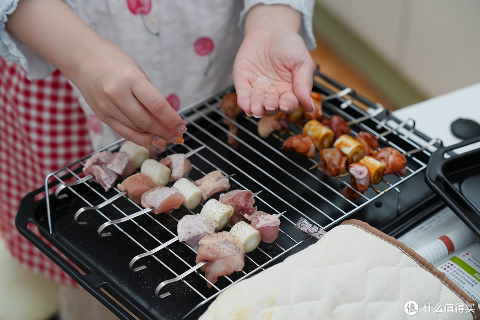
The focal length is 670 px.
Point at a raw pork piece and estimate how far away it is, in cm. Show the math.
Pixel: (220, 255)
Endpoints: (205, 276), (235, 237)
Size in the image = √((235 − 205)² + (276 − 237)²) = 49 px
True size ≈ 4.9 cm
Distance from the camera = focal length × true size ÷ size in the image = 670 × 4.9 ÷ 49 = 67.0 cm
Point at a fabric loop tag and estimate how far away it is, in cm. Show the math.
Pixel: (310, 229)
Endpoints: (296, 222), (324, 235)
Size in the image = √((324 − 296)² + (235 − 222)²) = 31 px
True size ≈ 3.1 cm
Distance from the camera = focal length × true size ÷ size in the image = 670 × 3.1 ÷ 31 = 67.0 cm
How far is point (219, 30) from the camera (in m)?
0.941
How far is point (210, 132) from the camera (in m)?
0.856
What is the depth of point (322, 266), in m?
0.615
